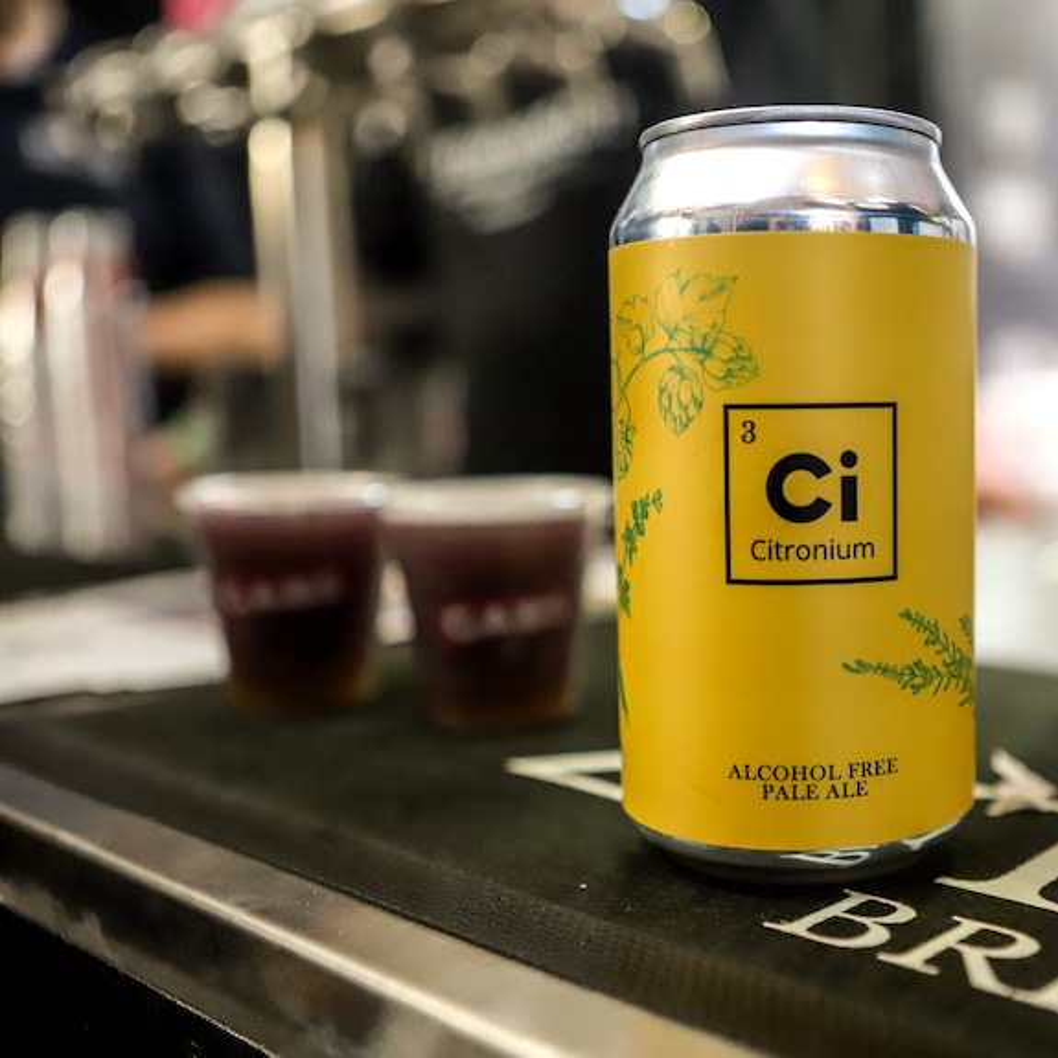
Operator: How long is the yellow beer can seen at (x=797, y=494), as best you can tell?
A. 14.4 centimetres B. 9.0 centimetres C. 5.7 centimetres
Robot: A
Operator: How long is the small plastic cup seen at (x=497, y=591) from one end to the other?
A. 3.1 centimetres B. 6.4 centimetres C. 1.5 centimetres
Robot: B
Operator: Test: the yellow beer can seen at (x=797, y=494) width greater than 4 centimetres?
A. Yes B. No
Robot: A
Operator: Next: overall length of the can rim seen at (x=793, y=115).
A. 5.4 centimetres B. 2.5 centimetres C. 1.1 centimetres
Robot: A
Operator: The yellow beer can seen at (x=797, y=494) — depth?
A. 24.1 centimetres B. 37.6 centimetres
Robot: B
